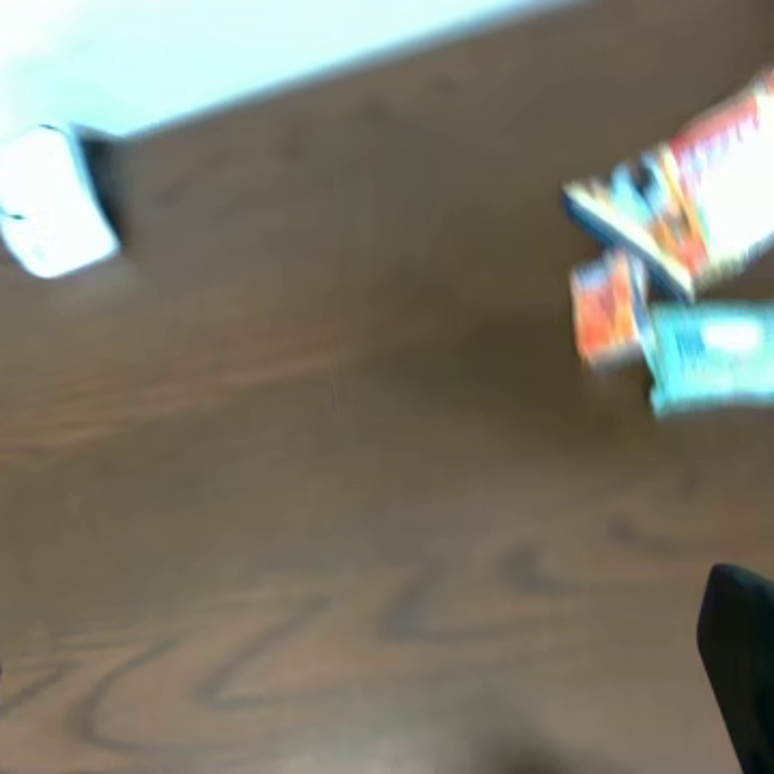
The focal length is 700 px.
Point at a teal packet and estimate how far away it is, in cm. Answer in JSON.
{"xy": [734, 353], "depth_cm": 49.6}
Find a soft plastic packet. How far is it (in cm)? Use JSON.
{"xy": [697, 205], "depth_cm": 52.7}
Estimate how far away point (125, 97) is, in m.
0.70
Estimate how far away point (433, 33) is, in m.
0.72
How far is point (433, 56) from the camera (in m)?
0.71
